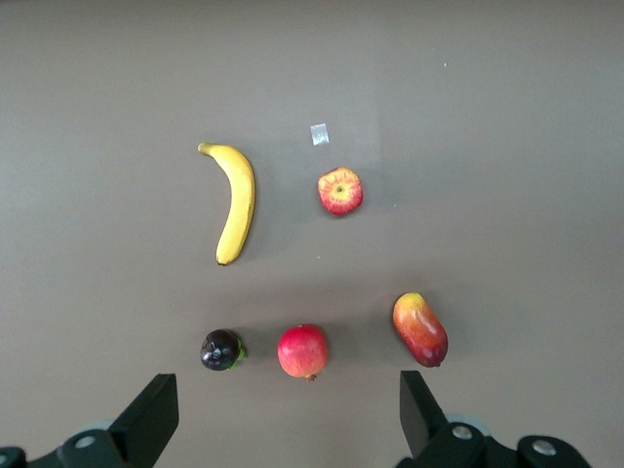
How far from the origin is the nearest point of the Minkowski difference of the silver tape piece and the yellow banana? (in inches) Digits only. 4.0
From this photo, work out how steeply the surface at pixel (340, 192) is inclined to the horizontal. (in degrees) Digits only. 6
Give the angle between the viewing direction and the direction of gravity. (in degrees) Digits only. 6
